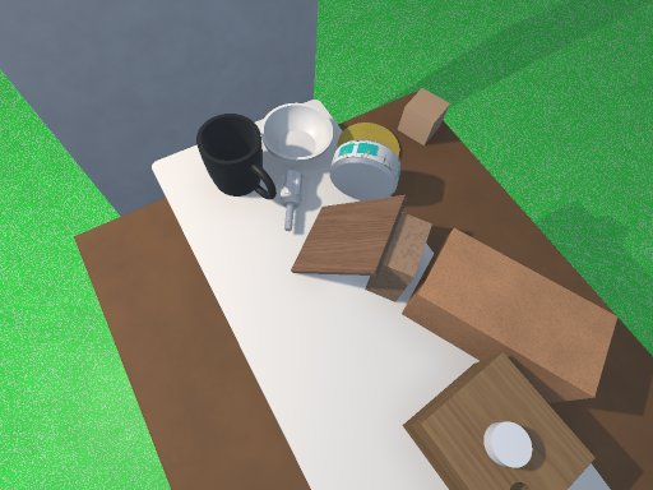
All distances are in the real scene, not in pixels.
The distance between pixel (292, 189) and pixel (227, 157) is 10.7cm.
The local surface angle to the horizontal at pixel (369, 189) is 90 degrees.
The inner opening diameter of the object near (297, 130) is 8.8cm.
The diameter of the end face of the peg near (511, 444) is 3.5cm.
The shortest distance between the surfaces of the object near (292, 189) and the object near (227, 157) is 1.2cm.
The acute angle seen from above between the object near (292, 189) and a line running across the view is 87 degrees.
